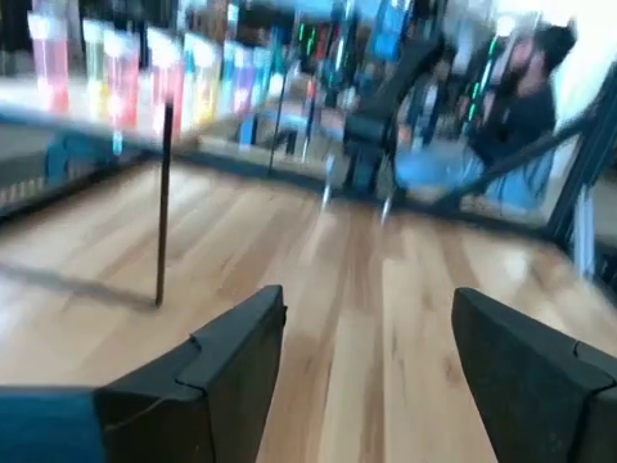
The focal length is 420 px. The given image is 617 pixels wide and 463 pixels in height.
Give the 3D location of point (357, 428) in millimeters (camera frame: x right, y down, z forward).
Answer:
(35, 137, 285)

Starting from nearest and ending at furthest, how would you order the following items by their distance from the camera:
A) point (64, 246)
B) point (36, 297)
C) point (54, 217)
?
1. point (36, 297)
2. point (64, 246)
3. point (54, 217)

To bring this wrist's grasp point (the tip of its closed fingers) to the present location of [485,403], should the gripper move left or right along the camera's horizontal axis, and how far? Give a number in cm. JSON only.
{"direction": "right", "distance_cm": 2.0}

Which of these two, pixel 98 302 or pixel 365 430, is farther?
pixel 98 302

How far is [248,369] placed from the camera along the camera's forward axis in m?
0.075

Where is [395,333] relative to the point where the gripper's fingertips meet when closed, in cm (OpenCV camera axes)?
(6.5, 7.8, 28.5)

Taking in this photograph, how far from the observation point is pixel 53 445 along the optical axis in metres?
0.036

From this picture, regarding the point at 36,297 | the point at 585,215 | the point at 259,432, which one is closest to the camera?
the point at 259,432

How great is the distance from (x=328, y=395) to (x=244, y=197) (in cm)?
40.5

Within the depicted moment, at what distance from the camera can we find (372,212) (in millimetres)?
689

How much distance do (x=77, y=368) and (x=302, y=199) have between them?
0.447 metres

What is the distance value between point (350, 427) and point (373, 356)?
0.082 meters

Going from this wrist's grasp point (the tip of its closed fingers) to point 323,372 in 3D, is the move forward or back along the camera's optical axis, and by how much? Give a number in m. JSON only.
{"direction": "forward", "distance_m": 0.224}

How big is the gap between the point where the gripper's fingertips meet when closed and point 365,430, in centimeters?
21.4

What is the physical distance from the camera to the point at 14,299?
1.150 ft

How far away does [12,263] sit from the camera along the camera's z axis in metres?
0.395

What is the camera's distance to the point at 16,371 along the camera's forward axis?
0.285 meters

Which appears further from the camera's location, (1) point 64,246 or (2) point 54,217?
(2) point 54,217

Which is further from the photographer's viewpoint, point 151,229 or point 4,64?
point 4,64

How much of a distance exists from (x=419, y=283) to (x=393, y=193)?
10.18 inches

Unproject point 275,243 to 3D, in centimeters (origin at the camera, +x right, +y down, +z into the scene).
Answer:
(-4.0, 1.5, 52.8)

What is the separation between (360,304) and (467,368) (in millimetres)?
339

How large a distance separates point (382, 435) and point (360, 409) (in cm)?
2.5

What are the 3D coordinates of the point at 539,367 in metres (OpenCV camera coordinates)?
(0.039, 0.023, 0.068)

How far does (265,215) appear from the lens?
0.601 meters

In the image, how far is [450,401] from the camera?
1.057ft

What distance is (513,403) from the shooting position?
0.248 feet
